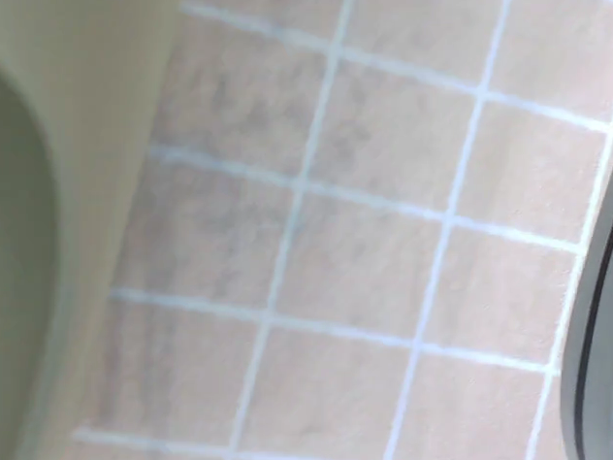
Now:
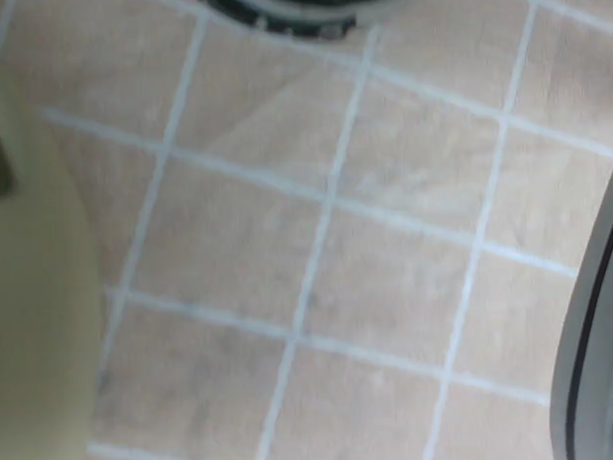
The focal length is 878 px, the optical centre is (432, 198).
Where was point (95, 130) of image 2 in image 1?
out of view
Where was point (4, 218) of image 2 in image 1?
out of view
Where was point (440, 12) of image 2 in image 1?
out of view
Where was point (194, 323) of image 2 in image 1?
out of view
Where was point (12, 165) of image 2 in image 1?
out of view
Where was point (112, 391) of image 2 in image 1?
out of view
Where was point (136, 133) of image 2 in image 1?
out of view
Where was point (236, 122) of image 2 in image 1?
out of view
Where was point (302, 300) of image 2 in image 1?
out of view
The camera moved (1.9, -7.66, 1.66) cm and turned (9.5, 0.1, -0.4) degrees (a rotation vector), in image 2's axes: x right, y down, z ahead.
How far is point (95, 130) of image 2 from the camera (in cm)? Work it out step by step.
In image 1: out of view, so can't triangulate
Depth ≈ 24.2 cm
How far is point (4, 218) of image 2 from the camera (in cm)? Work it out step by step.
In image 1: out of view, so can't triangulate
Depth ≈ 20.0 cm
